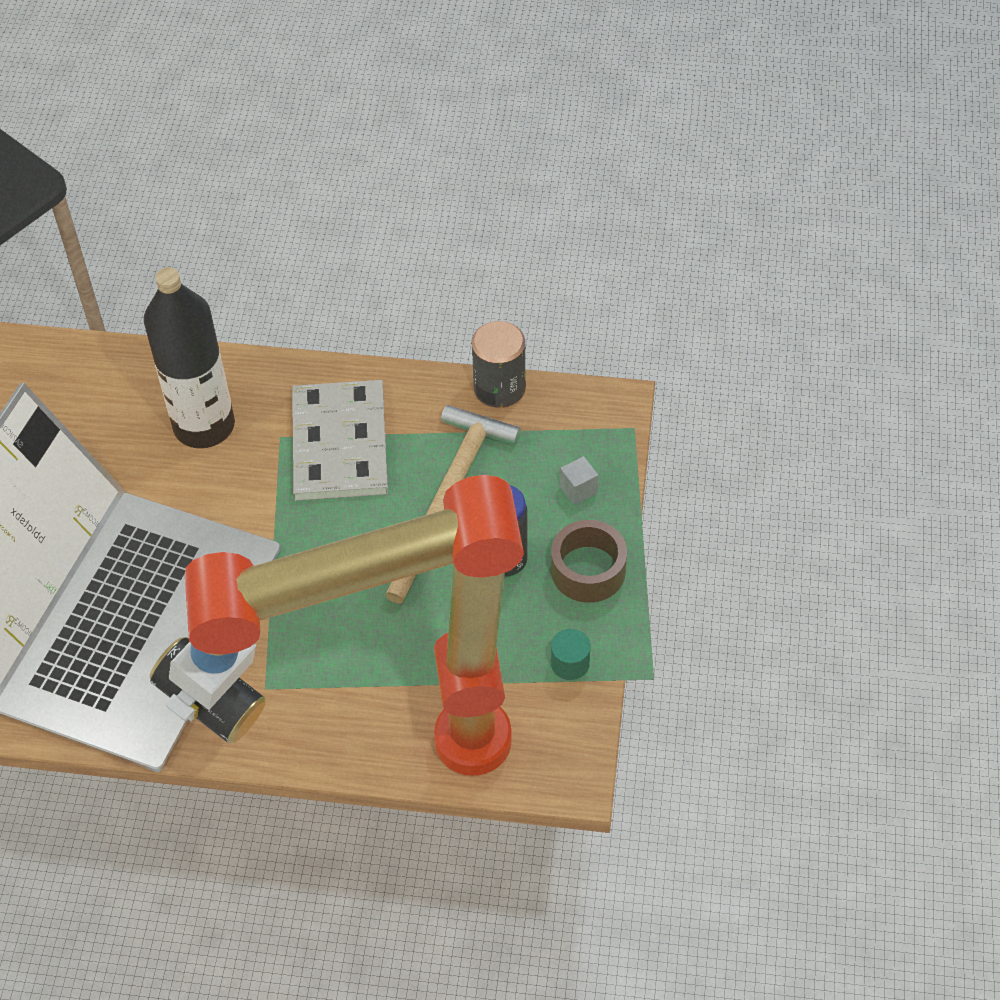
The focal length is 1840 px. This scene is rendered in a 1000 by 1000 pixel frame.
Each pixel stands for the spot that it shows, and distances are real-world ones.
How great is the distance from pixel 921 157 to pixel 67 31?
1873mm

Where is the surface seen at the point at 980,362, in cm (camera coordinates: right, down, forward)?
(91.3, -26.1, 349.7)

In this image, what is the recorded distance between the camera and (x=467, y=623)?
2.02 metres

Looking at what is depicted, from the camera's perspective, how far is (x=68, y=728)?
7.575ft

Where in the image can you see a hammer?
(460,465)

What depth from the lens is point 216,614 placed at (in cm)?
185.1

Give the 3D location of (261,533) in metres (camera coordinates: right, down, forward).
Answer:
(-0.322, 0.045, 2.485)

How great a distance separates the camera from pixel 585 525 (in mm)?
2426

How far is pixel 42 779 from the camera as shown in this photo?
3033 millimetres

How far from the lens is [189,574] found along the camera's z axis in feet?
6.22

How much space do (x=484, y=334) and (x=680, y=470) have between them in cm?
92.0

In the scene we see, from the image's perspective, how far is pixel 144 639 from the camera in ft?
7.81

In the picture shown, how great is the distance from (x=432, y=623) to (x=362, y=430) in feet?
1.05

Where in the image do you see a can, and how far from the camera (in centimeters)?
[499,364], 251.3 centimeters

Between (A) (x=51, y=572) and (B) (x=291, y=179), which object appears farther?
(B) (x=291, y=179)

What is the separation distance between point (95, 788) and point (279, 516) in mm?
781

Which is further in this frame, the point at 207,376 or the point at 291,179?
the point at 291,179

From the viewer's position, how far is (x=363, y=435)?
255.3 centimetres

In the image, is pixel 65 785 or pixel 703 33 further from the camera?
pixel 703 33
